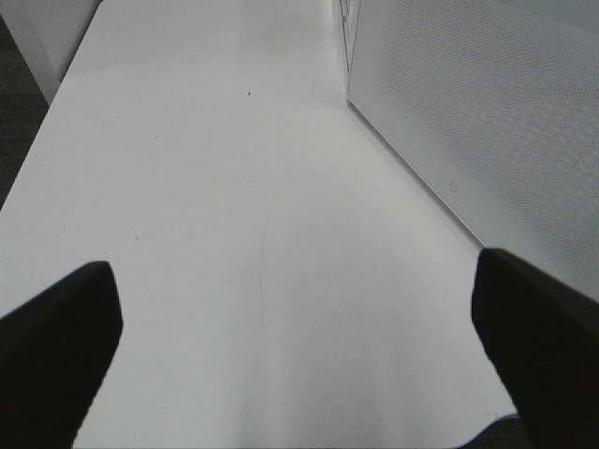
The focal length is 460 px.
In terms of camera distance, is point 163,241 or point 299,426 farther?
point 163,241

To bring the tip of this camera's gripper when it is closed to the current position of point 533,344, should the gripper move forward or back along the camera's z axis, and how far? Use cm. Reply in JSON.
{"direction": "back", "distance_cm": 2.3}

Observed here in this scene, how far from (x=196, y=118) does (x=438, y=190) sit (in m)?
0.28

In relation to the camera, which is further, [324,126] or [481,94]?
[324,126]

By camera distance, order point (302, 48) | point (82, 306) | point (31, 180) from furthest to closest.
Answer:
point (302, 48) > point (31, 180) > point (82, 306)

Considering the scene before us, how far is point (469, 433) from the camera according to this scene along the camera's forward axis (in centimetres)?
33.1

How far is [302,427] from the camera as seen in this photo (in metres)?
0.33

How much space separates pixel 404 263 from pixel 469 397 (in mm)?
118

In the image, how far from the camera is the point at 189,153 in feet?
1.64

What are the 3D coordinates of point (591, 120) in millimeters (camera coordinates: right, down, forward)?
(177, -50, 280)

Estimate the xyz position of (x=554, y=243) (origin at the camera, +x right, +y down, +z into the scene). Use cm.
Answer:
(18.7, 2.9, 34.0)

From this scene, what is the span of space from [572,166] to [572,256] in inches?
2.71

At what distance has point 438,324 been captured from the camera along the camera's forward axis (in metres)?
0.38

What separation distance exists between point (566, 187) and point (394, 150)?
213 mm

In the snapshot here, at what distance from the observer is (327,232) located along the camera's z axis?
436 mm

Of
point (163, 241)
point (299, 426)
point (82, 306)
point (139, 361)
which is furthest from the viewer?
point (163, 241)

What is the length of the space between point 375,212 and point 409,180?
0.192 ft

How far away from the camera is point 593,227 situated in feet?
1.00

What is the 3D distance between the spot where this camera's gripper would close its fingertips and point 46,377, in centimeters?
5.7

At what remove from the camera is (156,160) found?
0.49 metres

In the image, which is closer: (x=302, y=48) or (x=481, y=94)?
(x=481, y=94)

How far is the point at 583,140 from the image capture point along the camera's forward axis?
28.9 cm

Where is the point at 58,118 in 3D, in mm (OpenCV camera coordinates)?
(-272, -97, 530)

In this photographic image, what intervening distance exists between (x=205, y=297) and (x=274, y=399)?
10.2 centimetres

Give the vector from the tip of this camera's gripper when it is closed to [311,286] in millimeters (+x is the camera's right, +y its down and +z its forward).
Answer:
(12, 40, 279)

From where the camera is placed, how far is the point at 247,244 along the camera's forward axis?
426mm

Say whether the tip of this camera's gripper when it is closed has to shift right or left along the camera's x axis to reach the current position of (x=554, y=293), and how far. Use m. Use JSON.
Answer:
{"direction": "right", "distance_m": 0.052}
